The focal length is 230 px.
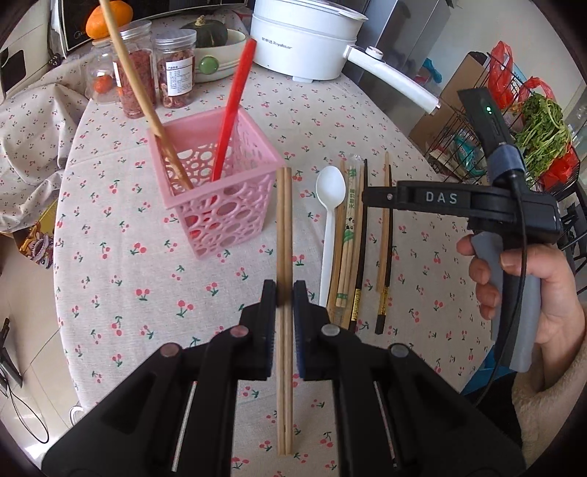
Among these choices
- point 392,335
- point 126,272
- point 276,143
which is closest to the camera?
point 126,272

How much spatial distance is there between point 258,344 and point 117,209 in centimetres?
21.8

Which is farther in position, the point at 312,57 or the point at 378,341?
the point at 312,57

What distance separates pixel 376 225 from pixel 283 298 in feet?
0.595

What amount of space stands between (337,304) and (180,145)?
0.190 metres

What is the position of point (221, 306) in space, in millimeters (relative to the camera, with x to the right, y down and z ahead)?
(-53, 65, 181)

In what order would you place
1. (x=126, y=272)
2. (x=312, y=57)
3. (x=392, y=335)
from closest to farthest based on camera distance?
(x=126, y=272)
(x=392, y=335)
(x=312, y=57)

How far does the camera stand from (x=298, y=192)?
0.833ft

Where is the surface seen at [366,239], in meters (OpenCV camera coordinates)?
(0.094, 0.010, 0.243)

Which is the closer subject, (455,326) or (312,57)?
(455,326)

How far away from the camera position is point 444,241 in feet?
0.881

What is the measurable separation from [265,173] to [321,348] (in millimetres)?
97

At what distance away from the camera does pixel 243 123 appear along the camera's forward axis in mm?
154

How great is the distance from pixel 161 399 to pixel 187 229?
0.113 m

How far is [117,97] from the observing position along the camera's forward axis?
0.263 meters

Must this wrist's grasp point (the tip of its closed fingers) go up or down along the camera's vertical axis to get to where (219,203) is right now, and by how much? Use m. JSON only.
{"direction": "up", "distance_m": 0.052}

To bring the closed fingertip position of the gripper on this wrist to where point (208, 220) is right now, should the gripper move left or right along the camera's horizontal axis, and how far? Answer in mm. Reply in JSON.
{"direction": "left", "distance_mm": 51}

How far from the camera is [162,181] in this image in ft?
0.365

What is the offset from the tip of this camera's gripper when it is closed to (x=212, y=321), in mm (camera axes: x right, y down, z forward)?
(-59, 42, 43)

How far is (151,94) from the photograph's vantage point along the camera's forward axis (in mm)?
246

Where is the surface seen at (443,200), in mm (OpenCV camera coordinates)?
(101, -19, 116)

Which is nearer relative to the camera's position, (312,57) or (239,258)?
(239,258)

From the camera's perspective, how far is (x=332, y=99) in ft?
1.231

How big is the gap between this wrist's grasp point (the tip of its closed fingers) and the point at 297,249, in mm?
93

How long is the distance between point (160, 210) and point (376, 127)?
380 millimetres

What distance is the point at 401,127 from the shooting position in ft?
3.249

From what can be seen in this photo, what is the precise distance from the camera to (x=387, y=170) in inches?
12.06
